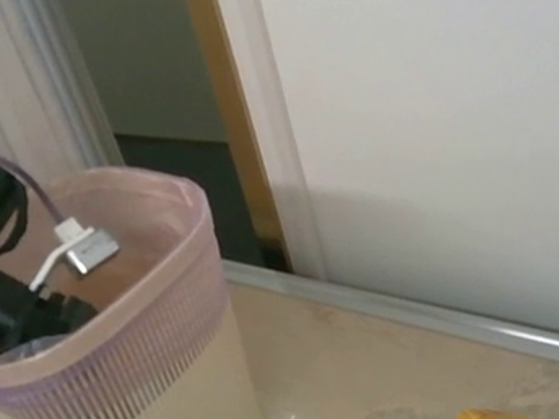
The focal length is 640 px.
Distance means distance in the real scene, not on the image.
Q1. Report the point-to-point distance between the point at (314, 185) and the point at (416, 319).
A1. Approximately 22.8 cm.

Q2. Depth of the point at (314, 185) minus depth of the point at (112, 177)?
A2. Approximately 27.3 cm.

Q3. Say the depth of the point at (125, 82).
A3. Approximately 312.8 cm.

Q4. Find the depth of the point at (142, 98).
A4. Approximately 313.8 cm.

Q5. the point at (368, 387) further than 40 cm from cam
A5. Yes.

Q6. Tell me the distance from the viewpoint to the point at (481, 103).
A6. Approximately 68.7 cm.

